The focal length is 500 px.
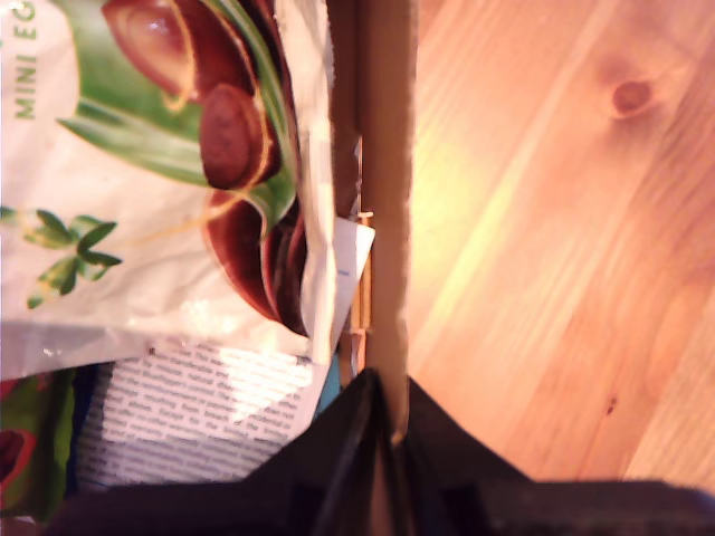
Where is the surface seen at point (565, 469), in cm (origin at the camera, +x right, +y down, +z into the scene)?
(7.0, 6.8, 17.8)

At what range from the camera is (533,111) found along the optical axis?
0.550ft

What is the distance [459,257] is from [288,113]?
0.087 m

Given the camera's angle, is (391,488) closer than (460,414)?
Yes

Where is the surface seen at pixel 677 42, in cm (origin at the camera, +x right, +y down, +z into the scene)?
(10.9, -8.1, 17.7)

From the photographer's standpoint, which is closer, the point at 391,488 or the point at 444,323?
the point at 391,488

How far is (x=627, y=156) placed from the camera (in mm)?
177

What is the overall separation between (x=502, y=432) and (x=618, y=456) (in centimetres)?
4.6

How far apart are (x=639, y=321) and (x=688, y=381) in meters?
0.031

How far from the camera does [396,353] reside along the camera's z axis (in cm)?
9.5

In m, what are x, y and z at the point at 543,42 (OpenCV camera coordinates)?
(0.058, -0.076, 0.166)

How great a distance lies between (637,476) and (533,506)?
0.161 meters

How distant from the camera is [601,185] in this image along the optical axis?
0.575ft

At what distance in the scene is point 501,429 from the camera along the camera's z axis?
172 millimetres

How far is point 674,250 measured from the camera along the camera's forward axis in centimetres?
18.4

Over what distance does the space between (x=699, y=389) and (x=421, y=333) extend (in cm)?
11.2

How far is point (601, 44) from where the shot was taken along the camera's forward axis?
171 mm

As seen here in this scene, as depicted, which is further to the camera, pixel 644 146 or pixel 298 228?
pixel 644 146

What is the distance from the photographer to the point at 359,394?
0.373ft

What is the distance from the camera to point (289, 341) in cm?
10.6

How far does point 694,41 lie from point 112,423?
0.724 ft
